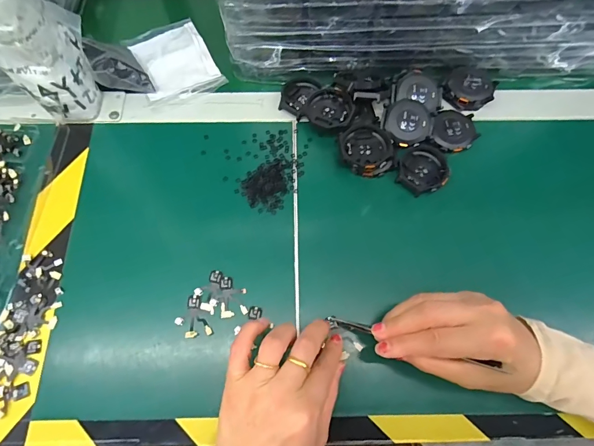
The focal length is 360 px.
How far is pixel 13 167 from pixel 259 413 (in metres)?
0.336

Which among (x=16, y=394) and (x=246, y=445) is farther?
(x=16, y=394)

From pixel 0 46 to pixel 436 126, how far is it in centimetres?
39.6

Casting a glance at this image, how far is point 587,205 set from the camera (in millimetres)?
521

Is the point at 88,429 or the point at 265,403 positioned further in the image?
the point at 88,429

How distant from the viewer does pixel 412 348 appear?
254 millimetres

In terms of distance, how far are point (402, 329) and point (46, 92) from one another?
1.241ft

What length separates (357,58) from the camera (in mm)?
416

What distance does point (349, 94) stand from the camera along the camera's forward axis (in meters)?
0.379

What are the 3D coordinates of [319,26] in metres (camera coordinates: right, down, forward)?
(0.023, -0.201, 0.372)

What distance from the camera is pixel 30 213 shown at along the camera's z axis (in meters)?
0.348

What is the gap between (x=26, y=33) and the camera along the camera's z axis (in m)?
0.287

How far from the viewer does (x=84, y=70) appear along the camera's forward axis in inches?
14.22

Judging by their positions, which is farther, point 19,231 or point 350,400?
point 19,231

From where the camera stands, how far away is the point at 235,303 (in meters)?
0.318

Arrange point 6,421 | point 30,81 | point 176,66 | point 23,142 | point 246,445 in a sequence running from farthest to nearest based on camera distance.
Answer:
point 176,66 → point 23,142 → point 30,81 → point 6,421 → point 246,445

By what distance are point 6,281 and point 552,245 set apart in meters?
0.755

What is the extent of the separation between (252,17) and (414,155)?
212 millimetres

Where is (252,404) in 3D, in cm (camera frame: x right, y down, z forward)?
(-3.0, 12.2, 24.7)

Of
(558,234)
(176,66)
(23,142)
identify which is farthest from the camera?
(558,234)

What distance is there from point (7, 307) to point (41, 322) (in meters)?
0.034

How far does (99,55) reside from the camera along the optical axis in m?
0.367

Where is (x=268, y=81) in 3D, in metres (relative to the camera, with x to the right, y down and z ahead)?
(-0.033, -0.163, 0.422)
